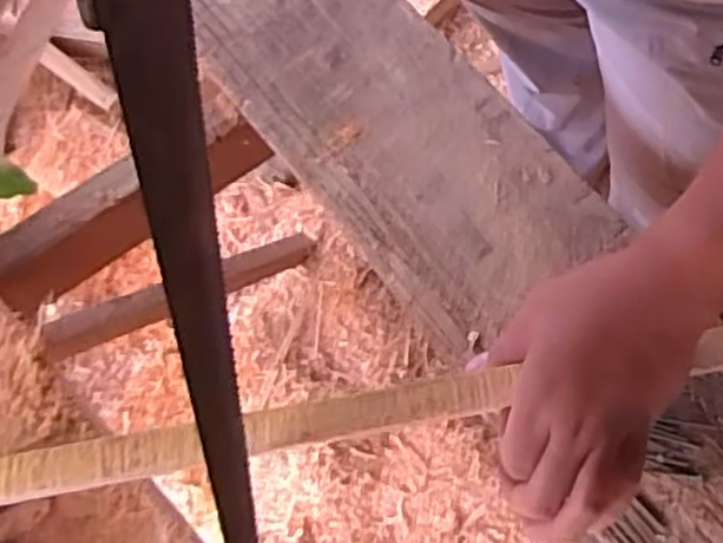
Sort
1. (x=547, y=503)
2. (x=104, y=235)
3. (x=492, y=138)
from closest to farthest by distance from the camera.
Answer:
1. (x=547, y=503)
2. (x=492, y=138)
3. (x=104, y=235)

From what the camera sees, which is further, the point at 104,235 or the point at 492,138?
the point at 104,235

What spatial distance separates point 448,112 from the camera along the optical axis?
59.8 cm

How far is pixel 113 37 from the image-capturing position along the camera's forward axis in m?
0.359

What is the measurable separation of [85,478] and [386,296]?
60.9 centimetres

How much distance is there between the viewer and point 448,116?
1.958 feet

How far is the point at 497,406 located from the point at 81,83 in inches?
40.35

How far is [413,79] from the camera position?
0.611 metres

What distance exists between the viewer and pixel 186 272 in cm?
41.6

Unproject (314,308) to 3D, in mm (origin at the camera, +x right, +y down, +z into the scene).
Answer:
(-51, 43, 1092)

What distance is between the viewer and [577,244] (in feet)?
1.800

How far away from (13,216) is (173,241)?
0.936 metres

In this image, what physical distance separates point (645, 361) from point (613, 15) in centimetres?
22.9

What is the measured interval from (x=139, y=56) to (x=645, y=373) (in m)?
0.299

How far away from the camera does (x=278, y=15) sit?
0.648m

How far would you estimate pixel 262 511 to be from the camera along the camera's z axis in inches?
40.25

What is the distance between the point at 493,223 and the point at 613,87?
0.150 m

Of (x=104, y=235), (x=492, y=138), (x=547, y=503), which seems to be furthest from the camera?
(x=104, y=235)

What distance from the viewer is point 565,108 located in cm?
92.4

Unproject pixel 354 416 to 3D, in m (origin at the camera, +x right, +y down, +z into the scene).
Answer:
(0.001, 0.080, 0.488)

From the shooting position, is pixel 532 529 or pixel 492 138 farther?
pixel 492 138

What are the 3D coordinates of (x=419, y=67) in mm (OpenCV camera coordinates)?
(46, -158, 612)
